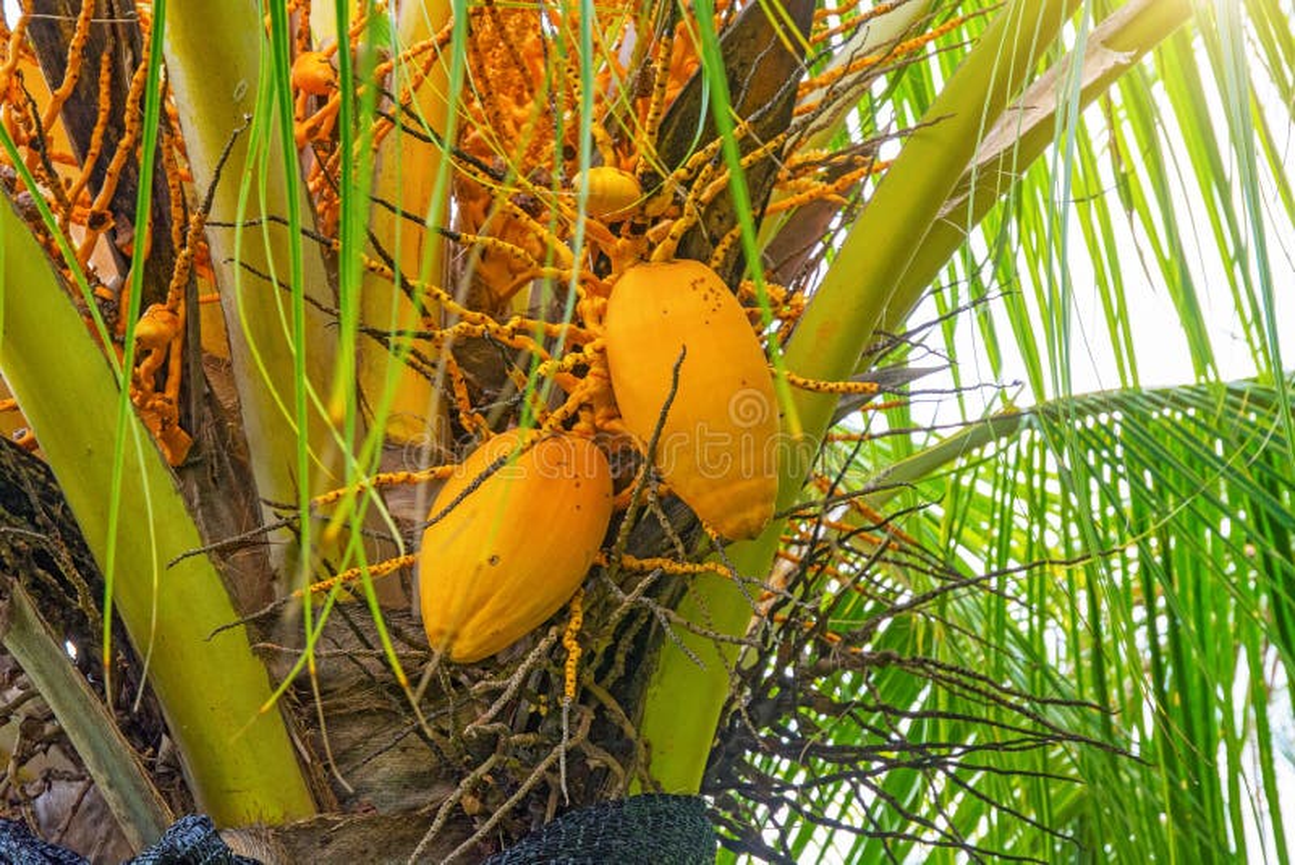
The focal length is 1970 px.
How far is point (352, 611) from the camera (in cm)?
161.6
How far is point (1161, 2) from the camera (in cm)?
159.8
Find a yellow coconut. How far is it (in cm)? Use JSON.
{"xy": [706, 394], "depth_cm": 139.5}
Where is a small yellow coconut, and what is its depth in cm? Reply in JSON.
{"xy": [510, 541], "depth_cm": 142.6}
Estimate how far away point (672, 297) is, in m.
1.421
